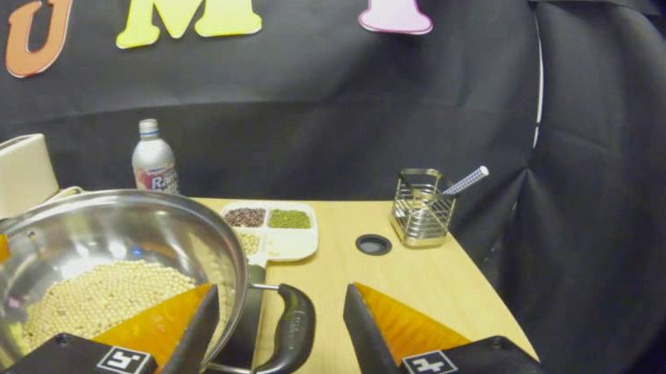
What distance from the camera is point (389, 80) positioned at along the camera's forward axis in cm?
58.5

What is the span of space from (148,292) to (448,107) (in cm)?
68.8

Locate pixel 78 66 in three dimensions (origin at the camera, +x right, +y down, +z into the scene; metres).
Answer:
(-0.627, -0.356, 0.441)

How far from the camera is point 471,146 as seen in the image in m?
0.657

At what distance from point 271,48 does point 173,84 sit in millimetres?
241

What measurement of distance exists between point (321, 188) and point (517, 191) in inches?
23.01

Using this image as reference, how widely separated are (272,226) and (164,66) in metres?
0.488

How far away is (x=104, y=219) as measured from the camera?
240 mm

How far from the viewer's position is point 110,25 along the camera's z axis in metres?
0.431

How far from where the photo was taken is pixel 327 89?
0.579 m

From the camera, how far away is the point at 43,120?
445mm

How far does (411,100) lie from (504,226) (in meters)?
0.531

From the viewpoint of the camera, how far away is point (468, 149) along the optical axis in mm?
660

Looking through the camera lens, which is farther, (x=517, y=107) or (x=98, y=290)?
(x=517, y=107)

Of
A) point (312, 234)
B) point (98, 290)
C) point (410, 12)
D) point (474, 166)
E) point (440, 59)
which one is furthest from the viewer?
point (474, 166)

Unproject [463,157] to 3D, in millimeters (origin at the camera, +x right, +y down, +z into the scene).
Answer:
(334, -80, 668)

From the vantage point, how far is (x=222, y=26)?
0.504 meters

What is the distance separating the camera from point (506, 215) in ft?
2.470

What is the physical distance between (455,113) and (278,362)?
0.673m

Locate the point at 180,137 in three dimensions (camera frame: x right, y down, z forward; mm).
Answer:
(-345, -131, 579)

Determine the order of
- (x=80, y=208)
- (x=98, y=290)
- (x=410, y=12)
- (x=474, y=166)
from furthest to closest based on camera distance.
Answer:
(x=474, y=166)
(x=410, y=12)
(x=80, y=208)
(x=98, y=290)

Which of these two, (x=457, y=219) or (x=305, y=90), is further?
(x=457, y=219)

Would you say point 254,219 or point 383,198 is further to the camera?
point 383,198
